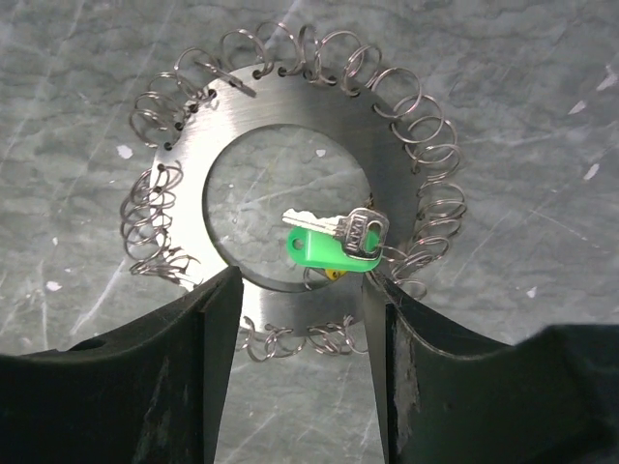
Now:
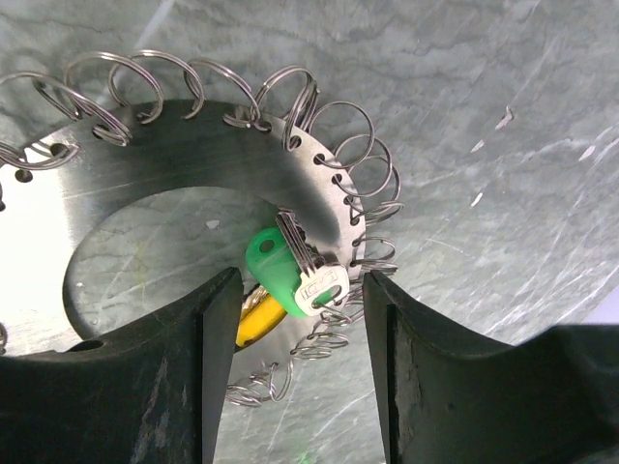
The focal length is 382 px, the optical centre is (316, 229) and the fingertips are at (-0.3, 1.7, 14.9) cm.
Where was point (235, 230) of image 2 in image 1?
[337, 161]
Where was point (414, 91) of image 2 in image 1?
[490, 49]
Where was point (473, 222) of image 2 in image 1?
[593, 202]
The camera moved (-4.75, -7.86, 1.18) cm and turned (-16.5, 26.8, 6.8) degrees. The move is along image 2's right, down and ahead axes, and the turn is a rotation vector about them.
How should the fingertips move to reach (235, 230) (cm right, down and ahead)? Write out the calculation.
In image 1: (337, 161)
Lens distortion: small
Without the rotation = (337, 161) rotated by (16.5, -26.8, -6.8) degrees = (121, 32)
Shift in y = 32 - 230 = -198 px
Pixels from centre = 32 - 229 = -197 px
Depth = (focal length * move down - pixels from centre * move ahead) / shift = (382 * (-7.86) - (-197) * 1.18) / (-198) = (-3002.52 - (-232.46)) / (-198) = -2770.06 / (-198) = 14.0 cm
Right of the camera = (x - centre x) * depth / focal length = (235 - 316) * 14.0 / 382 = -3.0 cm
Down from the camera = (y - centre y) * depth / focal length = (230 - 229) * 14.0 / 382 = 0.0 cm
Offset = (right, down, depth) - fingertips = (-3.0, 0.0, 14.0) - (-0.3, 1.7, 14.9) = (-2.7, -1.7, -0.9) cm
Would the fingertips close on that exact spot? maybe
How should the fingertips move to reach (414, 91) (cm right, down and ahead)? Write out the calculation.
In image 1: (490, 49)
Lens distortion: small
Without the rotation = (490, 49) rotated by (16.5, -26.8, -6.8) degrees = (283, -98)
Shift in y = -98 - 91 = -189 px
Pixels from centre = -98 - 229 = -327 px
Depth = (focal length * move down - pixels from centre * move ahead) / shift = (382 * (-7.86) - (-327) * 1.18) / (-189) = (-3002.52 - (-385.86)) / (-189) = -2616.66 / (-189) = 13.8 cm
Right of the camera = (x - centre x) * depth / focal length = (414 - 316) * 13.8 / 382 = 3.5 cm
Down from the camera = (y - centre y) * depth / focal length = (91 - 229) * 13.8 / 382 = -5.0 cm
Offset = (right, down, depth) - fingertips = (3.5, -5.0, 13.8) - (-0.3, 1.7, 14.9) = (3.8, -6.7, -1.1) cm
Would the fingertips close on that exact spot? no
